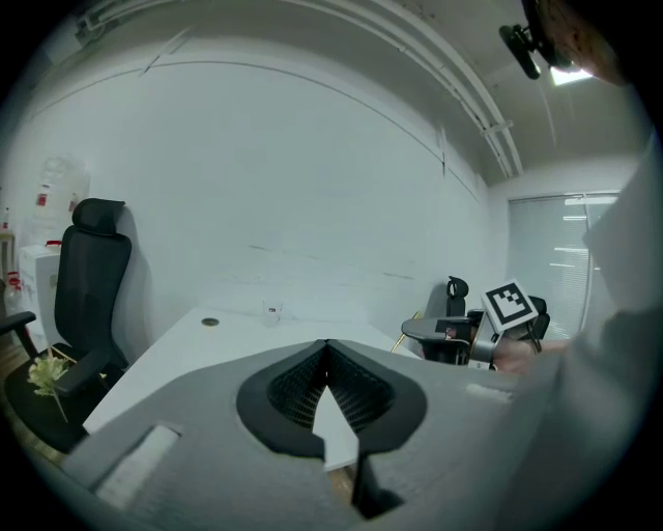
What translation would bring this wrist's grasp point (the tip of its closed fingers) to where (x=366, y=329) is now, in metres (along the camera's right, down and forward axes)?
(0.180, 0.299, 0.682)

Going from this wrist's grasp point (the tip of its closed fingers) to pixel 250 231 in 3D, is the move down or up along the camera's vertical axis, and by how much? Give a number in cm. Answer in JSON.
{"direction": "up", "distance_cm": 19.3}

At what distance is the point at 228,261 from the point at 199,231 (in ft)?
0.612

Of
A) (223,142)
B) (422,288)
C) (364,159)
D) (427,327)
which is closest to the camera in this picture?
(427,327)

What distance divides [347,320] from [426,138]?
1623mm

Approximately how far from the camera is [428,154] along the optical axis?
1.044 m

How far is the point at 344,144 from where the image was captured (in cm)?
76.5

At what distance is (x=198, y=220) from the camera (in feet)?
1.781

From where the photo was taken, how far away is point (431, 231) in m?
1.072

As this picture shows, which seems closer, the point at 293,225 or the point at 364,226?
the point at 293,225

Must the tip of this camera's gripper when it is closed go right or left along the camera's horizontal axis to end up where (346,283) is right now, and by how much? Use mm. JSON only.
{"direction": "right", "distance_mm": 73}

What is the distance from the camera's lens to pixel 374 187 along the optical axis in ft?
2.795

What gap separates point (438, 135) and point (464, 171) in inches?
21.73

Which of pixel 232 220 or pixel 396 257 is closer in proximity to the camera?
pixel 232 220

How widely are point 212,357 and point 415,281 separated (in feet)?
3.839

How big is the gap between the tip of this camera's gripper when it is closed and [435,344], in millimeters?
178

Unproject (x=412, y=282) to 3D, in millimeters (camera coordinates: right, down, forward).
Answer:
(571, 132, 1019)

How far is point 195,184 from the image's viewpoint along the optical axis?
1.703 feet

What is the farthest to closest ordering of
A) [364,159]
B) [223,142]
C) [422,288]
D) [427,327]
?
[422,288]
[364,159]
[223,142]
[427,327]

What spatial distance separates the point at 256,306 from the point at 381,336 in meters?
0.627

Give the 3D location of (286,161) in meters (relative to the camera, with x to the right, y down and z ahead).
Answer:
(-0.216, -0.496, 0.662)

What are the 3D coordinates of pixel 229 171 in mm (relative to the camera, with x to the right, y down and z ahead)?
(-458, -415, 572)

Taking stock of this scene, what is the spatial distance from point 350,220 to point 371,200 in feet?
0.620

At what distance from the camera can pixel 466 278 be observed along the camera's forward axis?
4.498ft

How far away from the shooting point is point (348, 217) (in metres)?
0.802

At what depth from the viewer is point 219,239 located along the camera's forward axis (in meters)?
0.585
